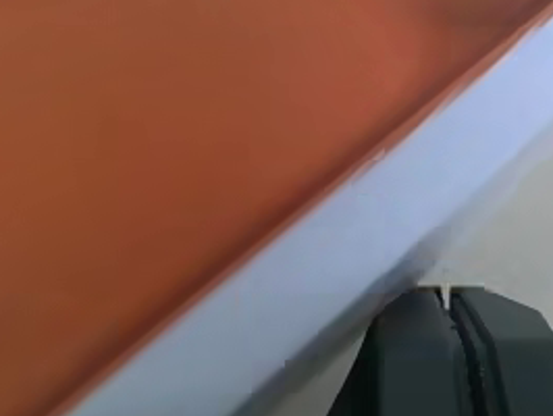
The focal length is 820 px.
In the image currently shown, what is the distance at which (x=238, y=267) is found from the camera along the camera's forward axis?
0.274ft

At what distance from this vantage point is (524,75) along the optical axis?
108 millimetres

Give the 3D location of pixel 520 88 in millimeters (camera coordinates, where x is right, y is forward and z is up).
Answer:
(32, 107, 16)

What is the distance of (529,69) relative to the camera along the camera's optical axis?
0.109 meters

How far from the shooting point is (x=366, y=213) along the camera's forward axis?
83mm

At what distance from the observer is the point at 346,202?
0.275 feet

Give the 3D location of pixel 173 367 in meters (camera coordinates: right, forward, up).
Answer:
(-0.009, 0.075, -0.014)

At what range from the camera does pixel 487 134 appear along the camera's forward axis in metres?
0.097

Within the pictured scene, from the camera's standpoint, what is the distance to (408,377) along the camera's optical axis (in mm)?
69

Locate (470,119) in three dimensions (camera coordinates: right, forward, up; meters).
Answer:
(0.023, 0.096, 0.010)

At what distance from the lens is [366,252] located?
8.2 centimetres

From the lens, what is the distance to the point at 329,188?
9.3 centimetres
